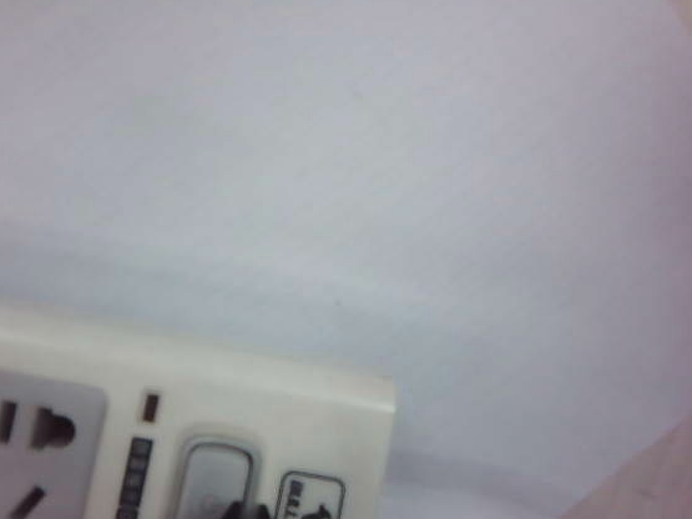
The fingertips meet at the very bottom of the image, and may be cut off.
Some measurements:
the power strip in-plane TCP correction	left: 34 mm, up: 1 mm
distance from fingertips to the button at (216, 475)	15 mm
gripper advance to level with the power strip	13 mm
